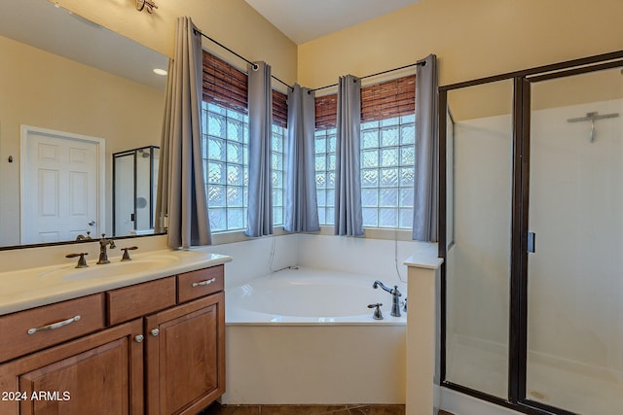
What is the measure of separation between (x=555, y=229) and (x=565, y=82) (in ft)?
3.12

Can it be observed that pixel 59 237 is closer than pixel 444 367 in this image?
Yes

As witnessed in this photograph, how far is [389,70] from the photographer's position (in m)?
2.45

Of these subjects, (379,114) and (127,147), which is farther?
(379,114)

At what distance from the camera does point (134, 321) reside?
1.20 m

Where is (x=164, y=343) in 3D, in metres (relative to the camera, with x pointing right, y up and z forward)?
(-0.67, -0.62, 1.31)

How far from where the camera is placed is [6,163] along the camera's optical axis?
1232 millimetres

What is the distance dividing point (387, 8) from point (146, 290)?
272 centimetres

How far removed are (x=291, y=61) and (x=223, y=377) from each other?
2.78m

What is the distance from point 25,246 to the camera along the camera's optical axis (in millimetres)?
1298

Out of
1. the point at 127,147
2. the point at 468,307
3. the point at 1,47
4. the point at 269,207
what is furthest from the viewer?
the point at 269,207

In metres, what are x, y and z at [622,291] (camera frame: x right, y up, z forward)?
(1.93, -0.52, 1.77)

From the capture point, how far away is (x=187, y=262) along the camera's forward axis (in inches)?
57.8

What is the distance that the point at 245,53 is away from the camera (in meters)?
2.38

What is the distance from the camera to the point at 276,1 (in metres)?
2.36

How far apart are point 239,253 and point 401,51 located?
7.09 feet

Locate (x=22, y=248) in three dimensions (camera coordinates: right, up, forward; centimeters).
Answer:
(-130, -18, 129)

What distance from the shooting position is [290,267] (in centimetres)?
286

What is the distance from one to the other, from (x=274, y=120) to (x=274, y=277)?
146cm

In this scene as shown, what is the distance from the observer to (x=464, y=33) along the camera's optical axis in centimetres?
215

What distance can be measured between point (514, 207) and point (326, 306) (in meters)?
1.56

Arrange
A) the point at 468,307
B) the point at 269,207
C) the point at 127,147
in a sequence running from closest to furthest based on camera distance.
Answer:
the point at 127,147
the point at 468,307
the point at 269,207

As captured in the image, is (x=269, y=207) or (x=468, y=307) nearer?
(x=468, y=307)
